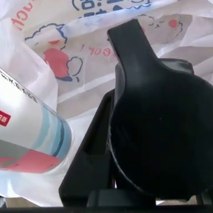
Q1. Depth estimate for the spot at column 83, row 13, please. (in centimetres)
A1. 25.1

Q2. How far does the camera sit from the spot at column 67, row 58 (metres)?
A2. 0.261

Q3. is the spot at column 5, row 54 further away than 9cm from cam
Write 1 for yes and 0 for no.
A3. 1

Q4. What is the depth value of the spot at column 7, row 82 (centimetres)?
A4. 10.6

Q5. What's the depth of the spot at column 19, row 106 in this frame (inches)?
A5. 4.4

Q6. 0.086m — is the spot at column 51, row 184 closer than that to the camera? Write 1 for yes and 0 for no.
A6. 0

